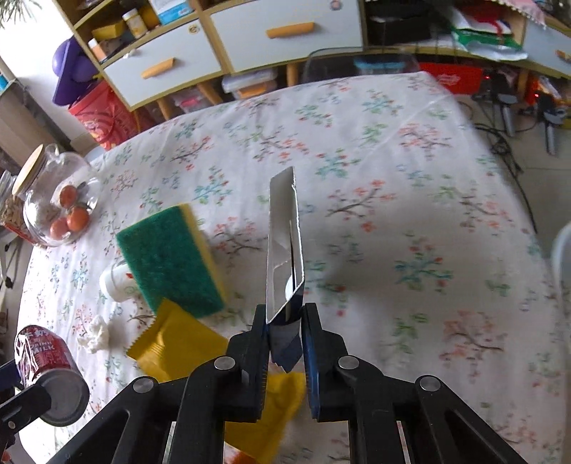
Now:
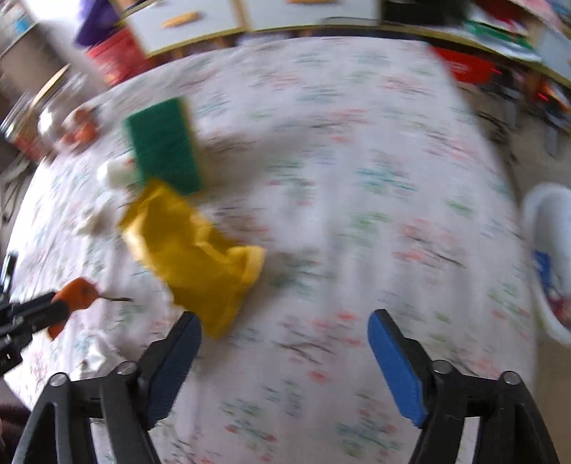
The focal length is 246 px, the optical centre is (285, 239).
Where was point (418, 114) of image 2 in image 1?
[443, 174]
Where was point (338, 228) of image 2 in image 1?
[381, 338]
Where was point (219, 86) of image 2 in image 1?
[215, 159]
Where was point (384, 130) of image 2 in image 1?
[413, 205]
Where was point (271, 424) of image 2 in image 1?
out of view
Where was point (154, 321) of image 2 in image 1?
hidden
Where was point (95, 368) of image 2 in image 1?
out of view
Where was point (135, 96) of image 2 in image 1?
[124, 170]
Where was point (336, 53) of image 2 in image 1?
[339, 103]
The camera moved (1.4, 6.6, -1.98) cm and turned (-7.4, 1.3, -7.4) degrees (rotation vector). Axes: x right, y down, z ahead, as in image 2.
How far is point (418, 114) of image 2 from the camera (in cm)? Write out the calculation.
Match in image 1: (443, 174)
Lens distortion: too large to triangulate
Depth by eye ~ 20.8 cm
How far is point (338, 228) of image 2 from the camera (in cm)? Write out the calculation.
Match in image 1: (381, 338)
Lens distortion: too large to triangulate
Depth by eye ~ 18.1 cm
